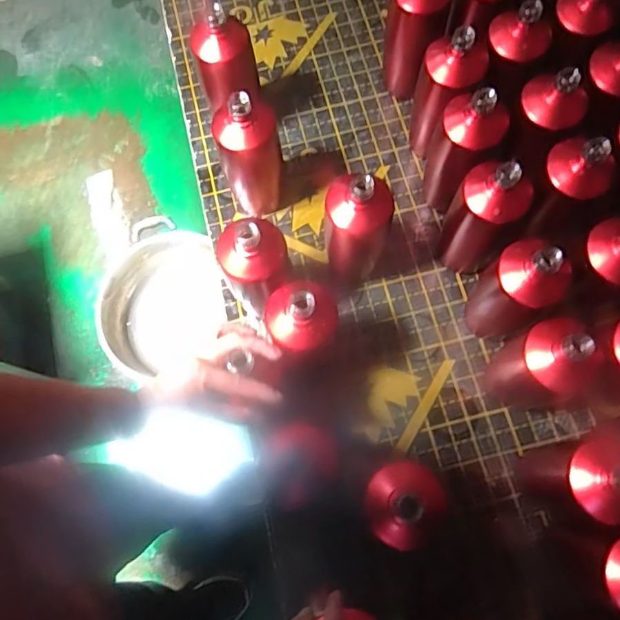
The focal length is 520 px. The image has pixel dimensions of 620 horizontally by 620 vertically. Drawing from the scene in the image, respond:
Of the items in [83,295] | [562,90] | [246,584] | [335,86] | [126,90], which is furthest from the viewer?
[126,90]

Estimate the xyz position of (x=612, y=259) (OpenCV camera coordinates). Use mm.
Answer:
(328, -54, 559)

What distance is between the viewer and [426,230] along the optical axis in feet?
2.523

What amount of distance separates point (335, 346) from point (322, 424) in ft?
0.358

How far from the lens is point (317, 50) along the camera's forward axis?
2.830ft

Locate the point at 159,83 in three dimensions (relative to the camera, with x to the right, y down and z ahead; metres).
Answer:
(-0.443, -0.669, 1.519)

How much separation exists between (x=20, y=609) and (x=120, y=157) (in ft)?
4.177

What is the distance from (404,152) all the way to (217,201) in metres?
0.300

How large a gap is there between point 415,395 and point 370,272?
0.607 ft

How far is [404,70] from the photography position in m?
0.791

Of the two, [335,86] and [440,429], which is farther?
[335,86]

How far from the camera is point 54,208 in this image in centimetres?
143.5

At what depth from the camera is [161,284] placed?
47.35 inches

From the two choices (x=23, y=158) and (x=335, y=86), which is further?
(x=23, y=158)

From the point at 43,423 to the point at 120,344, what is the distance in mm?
815

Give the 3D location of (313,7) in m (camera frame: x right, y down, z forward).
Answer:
(0.007, -0.527, 0.896)

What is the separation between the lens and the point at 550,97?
2.006 feet

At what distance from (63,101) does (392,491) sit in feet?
4.940

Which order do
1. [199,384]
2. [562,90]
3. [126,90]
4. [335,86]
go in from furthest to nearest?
[126,90] → [335,86] → [562,90] → [199,384]

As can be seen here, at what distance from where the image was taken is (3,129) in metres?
1.483

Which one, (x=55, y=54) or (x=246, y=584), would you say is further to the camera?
(x=55, y=54)

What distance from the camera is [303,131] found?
2.696ft

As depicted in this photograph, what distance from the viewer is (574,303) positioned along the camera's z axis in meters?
0.668
